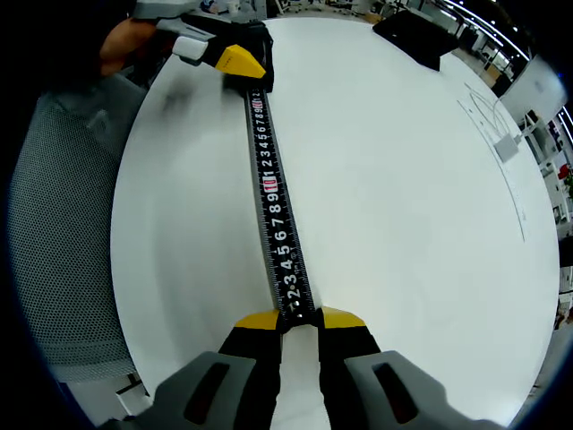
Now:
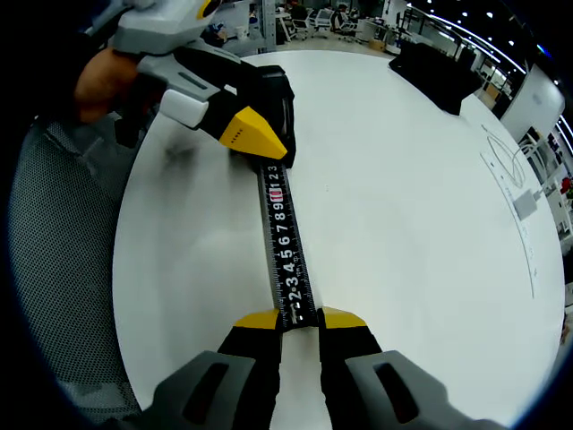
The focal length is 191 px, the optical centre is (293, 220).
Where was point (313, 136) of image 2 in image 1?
[292, 74]
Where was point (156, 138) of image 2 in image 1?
[157, 91]
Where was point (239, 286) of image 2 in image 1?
[222, 174]
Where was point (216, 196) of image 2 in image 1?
[208, 117]
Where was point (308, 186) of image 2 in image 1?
[284, 104]
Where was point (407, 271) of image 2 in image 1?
[376, 167]
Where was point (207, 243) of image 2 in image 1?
[198, 148]
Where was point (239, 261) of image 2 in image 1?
[224, 156]
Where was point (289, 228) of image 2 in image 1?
[265, 125]
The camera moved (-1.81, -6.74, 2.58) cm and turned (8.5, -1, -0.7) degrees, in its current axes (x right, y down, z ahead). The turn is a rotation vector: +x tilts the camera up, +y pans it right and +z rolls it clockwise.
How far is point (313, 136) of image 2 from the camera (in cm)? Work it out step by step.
Match in image 1: (292, 74)
Lens distortion: too large to triangulate
Estimated depth: about 19.9 cm
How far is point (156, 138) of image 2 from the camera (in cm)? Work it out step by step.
Match in image 1: (157, 91)
Lens distortion: too large to triangulate
Estimated depth: about 21.6 cm
